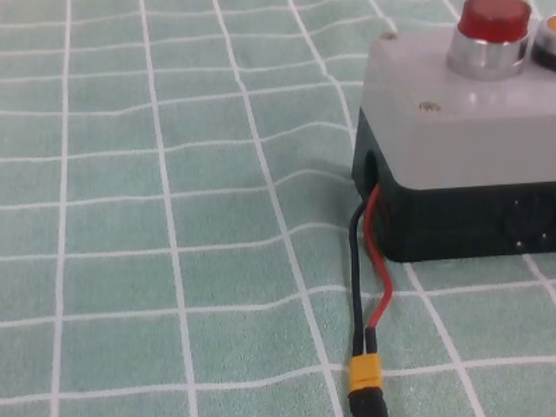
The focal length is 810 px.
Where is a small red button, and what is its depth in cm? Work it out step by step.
Position in the image: (492, 18)
Opposite edges: (463, 12), (527, 24)
Apparent size = √((527 - 463)² + (24 - 12)²) = 65 px
True size ≈ 2.2 cm
Distance = focal length · true size / apparent size = 810 · 2.2 / 65 = 27.4 cm
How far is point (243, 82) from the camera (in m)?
0.45
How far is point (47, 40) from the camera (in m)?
0.51
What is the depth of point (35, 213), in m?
0.38
